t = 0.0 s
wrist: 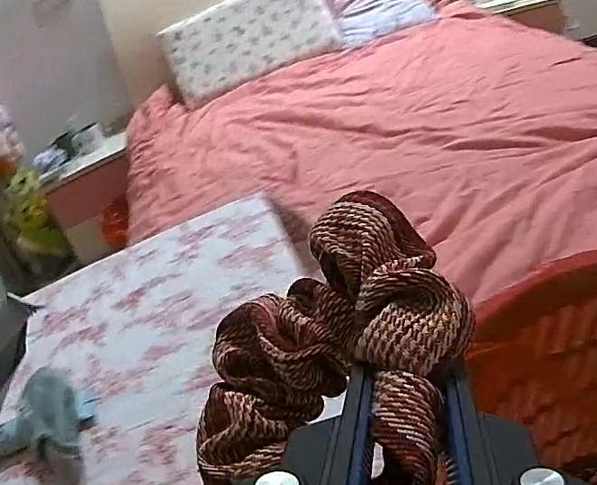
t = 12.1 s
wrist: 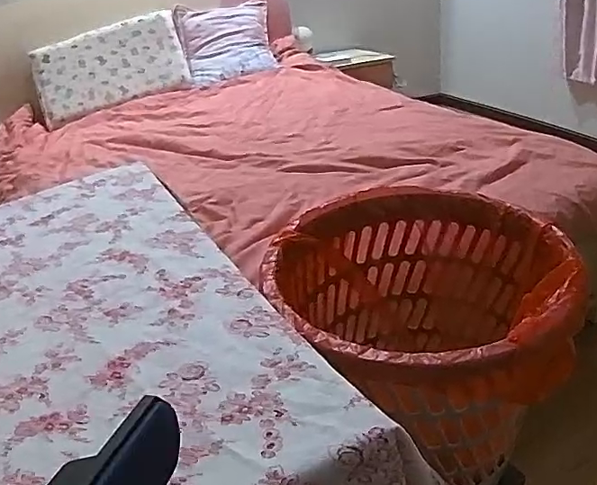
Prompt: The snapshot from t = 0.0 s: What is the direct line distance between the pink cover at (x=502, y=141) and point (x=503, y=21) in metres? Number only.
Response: 1.02

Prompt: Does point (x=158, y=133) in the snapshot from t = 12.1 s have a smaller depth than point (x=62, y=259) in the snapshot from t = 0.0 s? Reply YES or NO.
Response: YES

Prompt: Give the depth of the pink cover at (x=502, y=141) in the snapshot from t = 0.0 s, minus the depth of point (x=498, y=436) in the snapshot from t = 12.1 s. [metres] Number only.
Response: 0.67

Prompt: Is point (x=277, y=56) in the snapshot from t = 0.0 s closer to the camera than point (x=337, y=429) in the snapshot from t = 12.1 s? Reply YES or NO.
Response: NO

